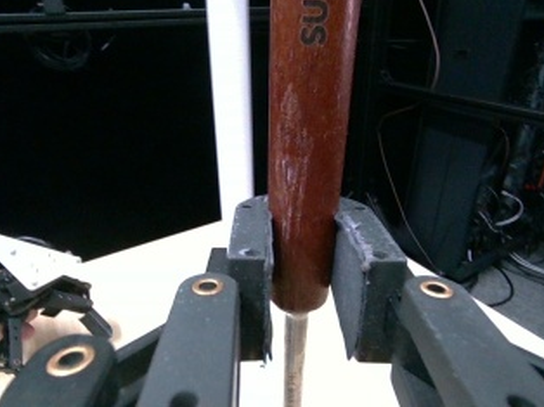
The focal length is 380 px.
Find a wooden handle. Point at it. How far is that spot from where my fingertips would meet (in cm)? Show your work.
Where the fingertips would meet: at (292, 228), depth ≈ 11.2 cm
Wooden handle: at (312, 14), depth ≈ 7.2 cm
Forward = object depth - fingertip depth = 7.2 - 11.2 = -4.0 cm
Right of the fingertips ≈ 0.1 cm
Down from the fingertips ≈ -4.4 cm
Distance = √(forward² + right² + down²) = √((-4.0)² + 0.1² + (-4.4)²) = 5.9 cm
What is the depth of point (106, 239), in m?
1.165
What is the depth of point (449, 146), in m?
1.289
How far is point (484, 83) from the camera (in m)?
1.135
